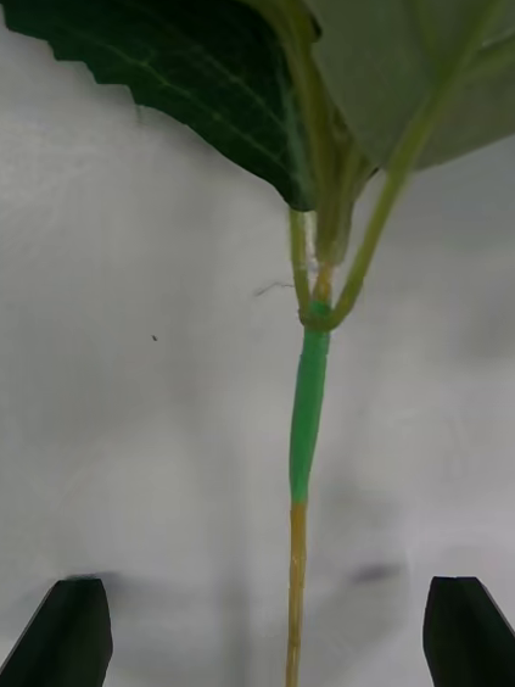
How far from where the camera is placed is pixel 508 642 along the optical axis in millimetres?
86

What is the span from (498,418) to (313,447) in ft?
0.138

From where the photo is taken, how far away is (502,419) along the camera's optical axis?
0.105 m

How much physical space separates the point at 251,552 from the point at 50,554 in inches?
1.65

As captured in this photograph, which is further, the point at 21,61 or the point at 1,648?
the point at 1,648

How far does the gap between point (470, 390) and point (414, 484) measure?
24 millimetres

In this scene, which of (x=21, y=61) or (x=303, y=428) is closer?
(x=21, y=61)

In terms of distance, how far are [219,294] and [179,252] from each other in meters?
0.010

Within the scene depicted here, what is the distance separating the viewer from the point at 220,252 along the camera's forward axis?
0.087m

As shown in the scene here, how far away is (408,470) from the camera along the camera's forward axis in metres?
0.104

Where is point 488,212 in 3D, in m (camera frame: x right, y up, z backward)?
(0.045, 0.025, -0.093)

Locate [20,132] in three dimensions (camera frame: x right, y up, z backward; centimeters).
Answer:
(-3.8, 3.4, -7.8)

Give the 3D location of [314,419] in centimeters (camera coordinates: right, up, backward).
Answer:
(1.2, -1.6, -9.8)

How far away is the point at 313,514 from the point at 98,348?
0.057 m

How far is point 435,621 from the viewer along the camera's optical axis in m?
0.103

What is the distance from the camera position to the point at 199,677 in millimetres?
110

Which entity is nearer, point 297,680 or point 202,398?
point 202,398

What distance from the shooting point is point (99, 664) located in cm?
9.8

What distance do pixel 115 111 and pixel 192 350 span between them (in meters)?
0.043

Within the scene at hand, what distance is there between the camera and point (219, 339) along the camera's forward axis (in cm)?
9.1

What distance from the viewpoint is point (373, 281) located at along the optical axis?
0.093 m
